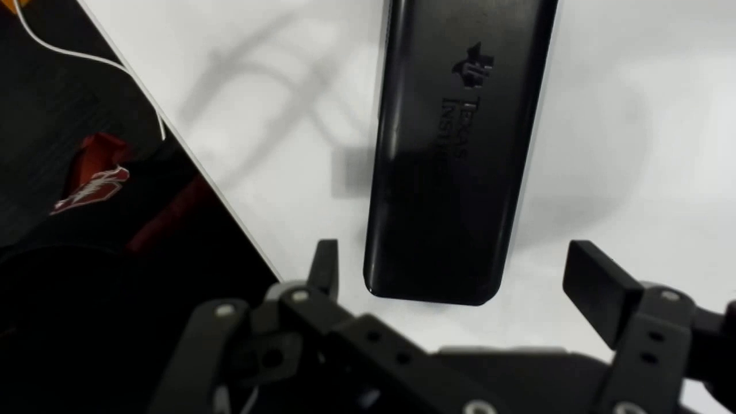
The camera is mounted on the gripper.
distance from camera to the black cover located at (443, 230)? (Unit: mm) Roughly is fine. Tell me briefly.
Looks like 244 mm.

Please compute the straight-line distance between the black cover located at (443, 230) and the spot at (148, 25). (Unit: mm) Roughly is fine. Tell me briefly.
Looks like 196 mm.

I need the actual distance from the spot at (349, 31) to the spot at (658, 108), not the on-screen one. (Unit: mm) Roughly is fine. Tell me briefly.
roughly 180 mm

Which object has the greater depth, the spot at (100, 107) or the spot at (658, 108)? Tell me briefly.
Looks like the spot at (100, 107).

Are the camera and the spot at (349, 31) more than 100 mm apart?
Yes.

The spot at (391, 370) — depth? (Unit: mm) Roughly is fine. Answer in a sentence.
It's roughly 81 mm from the lens.

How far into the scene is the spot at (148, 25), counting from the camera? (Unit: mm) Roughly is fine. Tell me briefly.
Approximately 226 mm.

